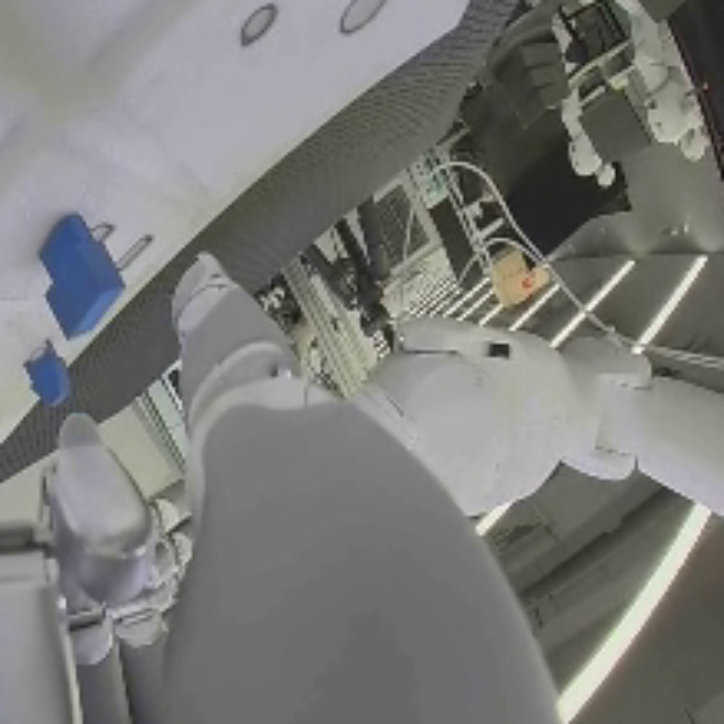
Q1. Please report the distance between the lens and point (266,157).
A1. 0.213 m

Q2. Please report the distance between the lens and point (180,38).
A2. 0.101 m

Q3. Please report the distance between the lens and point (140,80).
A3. 0.103 m

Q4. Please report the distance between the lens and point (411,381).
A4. 0.226 m

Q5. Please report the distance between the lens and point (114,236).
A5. 0.160 m

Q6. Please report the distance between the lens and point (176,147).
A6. 0.144 m

